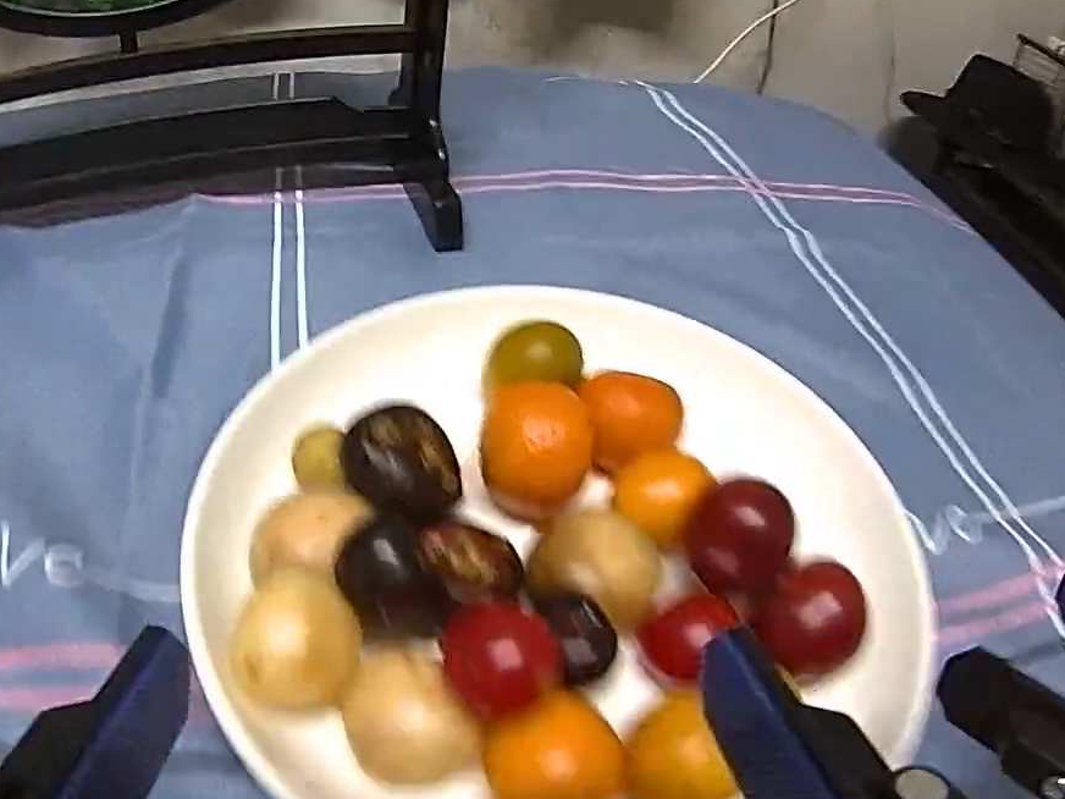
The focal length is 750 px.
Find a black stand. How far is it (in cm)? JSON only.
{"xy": [160, 143], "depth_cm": 39.6}
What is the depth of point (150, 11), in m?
0.339
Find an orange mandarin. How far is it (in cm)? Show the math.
Pixel: (537, 444)
Opposite edges: (480, 452), (592, 452)
Apparent size = 592 - 480 = 112 px
Real size ~ 3.8 cm
Depth = focal length * real size / apparent size = 750 * 3.8 / 112 = 25.4 cm
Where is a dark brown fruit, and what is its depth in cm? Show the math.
Pixel: (398, 457)
Opposite edges: (356, 419), (449, 512)
Apparent size = sqrt((449 - 356)**2 + (512 - 419)**2) = 132 px
Real size ~ 4.3 cm
Depth = focal length * real size / apparent size = 750 * 4.3 / 132 = 24.4 cm
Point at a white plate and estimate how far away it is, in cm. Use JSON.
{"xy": [809, 414], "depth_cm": 28.4}
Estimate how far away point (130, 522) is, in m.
0.262
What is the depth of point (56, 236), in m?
0.393
